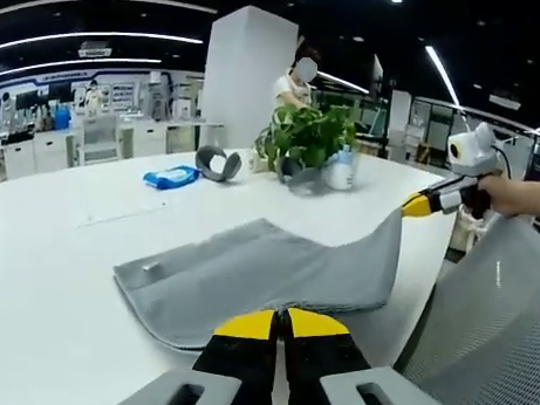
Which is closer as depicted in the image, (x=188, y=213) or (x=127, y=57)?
(x=188, y=213)

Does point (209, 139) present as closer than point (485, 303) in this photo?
No

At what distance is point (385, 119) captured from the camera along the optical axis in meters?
1.83

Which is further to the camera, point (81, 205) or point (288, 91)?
point (288, 91)

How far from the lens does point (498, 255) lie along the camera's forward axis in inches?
9.16

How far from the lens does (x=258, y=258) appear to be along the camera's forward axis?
41.5 cm

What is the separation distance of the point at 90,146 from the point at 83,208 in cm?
222.6

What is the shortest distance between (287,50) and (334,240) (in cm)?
393.4

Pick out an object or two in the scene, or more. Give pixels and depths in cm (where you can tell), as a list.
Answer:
- blue packet (170, 178): 71.4 cm
- grey towel (264, 265): 40.0 cm
- white table (28, 265)
- potted plant (305, 137): 81.7 cm

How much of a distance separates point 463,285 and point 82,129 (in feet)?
9.90

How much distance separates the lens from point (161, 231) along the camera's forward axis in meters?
0.47

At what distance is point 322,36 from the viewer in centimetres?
377.5

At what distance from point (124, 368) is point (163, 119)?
11.808ft

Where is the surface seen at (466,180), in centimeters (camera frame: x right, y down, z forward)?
(29.2, -3.1, 28.3)

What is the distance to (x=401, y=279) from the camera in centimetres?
38.6

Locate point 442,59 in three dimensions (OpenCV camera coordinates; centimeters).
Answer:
(306.1, -260.4, 310.2)

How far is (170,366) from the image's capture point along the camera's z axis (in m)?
0.21

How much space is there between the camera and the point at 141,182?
0.73 m
